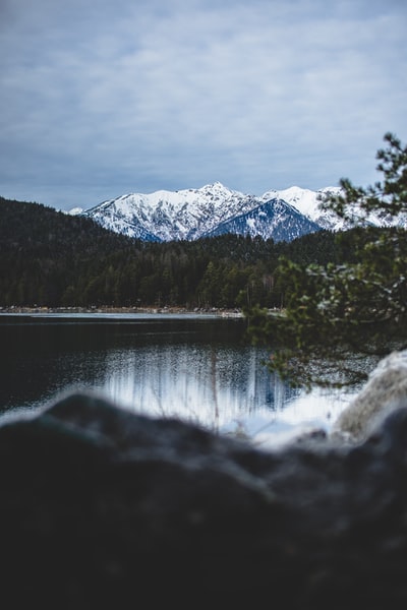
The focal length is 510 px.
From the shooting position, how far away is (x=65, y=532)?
2885 millimetres

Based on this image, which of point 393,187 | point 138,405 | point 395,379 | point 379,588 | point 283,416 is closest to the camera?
point 379,588

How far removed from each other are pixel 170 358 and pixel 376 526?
3853 centimetres

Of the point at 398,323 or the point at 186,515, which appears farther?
the point at 398,323

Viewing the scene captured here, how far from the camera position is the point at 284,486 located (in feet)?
10.9

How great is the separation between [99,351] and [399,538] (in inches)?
1769

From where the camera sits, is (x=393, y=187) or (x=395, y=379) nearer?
(x=395, y=379)

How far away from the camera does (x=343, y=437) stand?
616 centimetres

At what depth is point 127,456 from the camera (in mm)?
3201

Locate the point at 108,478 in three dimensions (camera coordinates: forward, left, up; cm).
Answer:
(309, 58, -106)

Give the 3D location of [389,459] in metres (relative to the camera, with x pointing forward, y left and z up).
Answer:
(3.48, -1.28, -1.06)

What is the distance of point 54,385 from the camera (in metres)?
29.5

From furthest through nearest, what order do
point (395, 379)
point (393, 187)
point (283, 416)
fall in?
point (283, 416)
point (393, 187)
point (395, 379)

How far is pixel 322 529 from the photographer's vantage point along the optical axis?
3.00m

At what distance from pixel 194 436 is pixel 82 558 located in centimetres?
124

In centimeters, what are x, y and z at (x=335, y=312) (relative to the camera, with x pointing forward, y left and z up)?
(1038, -271, -16)

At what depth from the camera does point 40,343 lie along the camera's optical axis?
53688 millimetres

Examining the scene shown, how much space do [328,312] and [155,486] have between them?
783cm

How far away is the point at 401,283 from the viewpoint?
1012 centimetres

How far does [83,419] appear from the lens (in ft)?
12.3

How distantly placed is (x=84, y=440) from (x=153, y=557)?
846 mm

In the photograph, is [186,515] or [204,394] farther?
[204,394]

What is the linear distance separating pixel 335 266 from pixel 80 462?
865 cm
